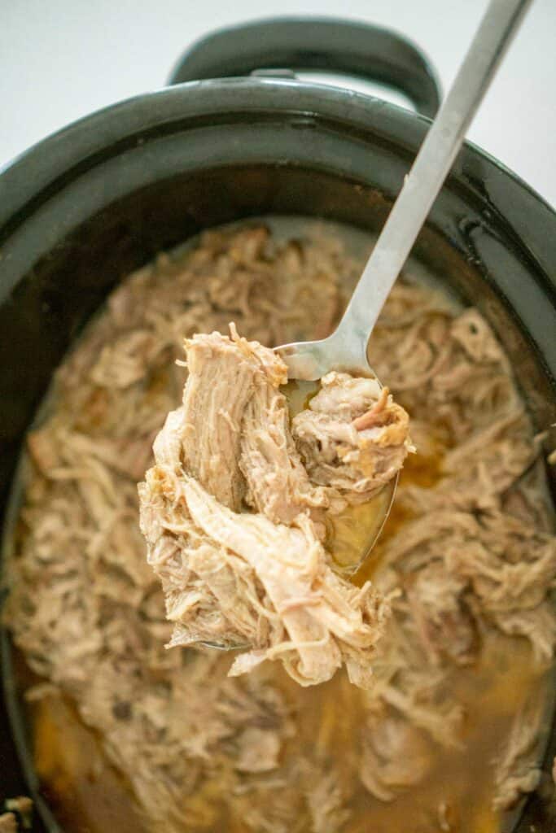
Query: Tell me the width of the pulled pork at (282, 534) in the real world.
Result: roughly 8.9 cm
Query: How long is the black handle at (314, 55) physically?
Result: roughly 9.7 cm
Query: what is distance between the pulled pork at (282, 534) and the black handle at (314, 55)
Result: roughly 20.2 cm
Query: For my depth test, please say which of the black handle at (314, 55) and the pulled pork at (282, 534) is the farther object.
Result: the black handle
